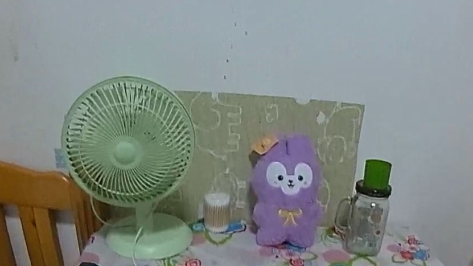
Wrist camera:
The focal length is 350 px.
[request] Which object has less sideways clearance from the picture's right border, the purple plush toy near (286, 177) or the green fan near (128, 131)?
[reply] The purple plush toy.
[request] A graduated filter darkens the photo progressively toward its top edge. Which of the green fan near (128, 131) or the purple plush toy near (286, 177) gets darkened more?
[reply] The green fan.
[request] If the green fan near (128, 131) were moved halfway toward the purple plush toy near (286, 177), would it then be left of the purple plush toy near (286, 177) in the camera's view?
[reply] Yes.
